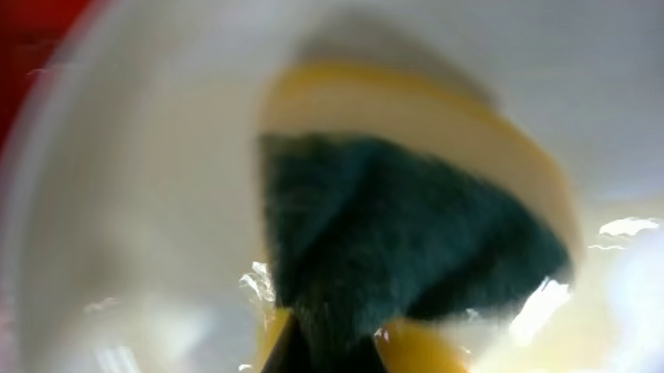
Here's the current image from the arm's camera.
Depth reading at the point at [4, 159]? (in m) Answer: 0.083m.
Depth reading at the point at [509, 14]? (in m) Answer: 0.084m.
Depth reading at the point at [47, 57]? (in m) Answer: 0.078m.
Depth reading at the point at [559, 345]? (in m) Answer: 0.116m.
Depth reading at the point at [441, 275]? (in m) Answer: 0.103m.
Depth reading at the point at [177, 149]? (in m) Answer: 0.086m.
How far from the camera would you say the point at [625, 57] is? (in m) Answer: 0.089m.
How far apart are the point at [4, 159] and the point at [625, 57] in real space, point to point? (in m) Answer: 0.121m.
